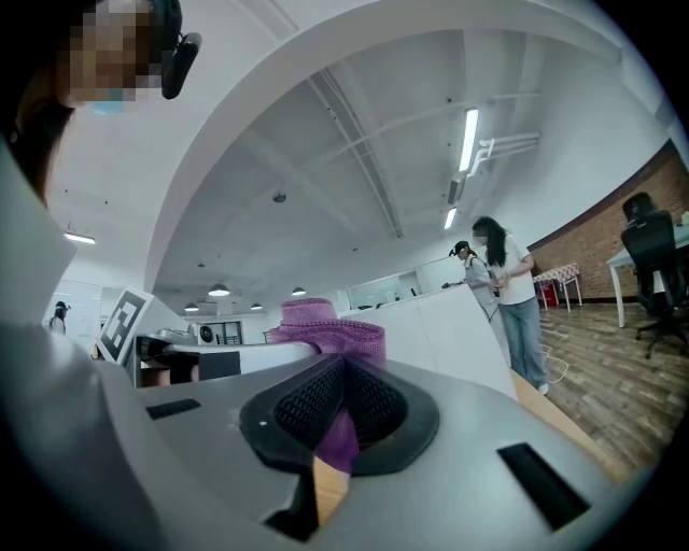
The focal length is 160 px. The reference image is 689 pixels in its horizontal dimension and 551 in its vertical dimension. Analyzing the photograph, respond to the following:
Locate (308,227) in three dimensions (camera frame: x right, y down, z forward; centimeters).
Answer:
(-93.7, -126.3, 427.5)

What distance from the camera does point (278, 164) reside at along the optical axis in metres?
2.31

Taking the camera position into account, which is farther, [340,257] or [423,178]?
[340,257]

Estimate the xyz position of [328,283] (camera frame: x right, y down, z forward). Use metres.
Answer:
(-0.537, 0.376, 6.208)

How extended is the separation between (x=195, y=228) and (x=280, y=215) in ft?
7.02

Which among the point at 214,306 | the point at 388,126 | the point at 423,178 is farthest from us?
the point at 214,306

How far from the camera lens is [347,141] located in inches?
85.30

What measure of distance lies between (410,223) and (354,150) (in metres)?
3.66

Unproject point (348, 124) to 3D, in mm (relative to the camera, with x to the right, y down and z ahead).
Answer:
(78, -2126, 1814)

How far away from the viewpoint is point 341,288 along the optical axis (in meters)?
6.06

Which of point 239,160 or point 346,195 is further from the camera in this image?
point 346,195

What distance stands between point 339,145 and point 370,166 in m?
0.73

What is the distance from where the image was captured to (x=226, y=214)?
3005 millimetres

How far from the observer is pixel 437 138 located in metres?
2.05

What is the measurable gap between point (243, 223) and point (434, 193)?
483.8 cm

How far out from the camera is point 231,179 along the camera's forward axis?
227.7 centimetres

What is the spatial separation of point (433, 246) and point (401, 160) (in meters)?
3.70

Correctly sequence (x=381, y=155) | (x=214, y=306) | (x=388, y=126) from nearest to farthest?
(x=388, y=126), (x=381, y=155), (x=214, y=306)

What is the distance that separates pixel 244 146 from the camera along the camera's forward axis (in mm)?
1820

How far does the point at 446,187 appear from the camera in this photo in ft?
11.14

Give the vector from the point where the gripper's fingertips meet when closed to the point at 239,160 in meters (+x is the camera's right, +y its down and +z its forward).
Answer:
(-1.636, -1.855, 1.903)

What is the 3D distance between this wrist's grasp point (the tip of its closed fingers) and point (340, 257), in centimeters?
629.5

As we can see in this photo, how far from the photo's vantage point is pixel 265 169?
2.33 metres

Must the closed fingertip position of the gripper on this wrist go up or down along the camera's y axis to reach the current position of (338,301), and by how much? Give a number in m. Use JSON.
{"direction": "down", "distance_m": 1.003}

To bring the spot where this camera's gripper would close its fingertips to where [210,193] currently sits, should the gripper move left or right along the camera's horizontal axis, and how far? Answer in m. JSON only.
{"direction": "left", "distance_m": 2.477}

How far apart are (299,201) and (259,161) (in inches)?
46.93

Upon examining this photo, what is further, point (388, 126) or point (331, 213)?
point (331, 213)
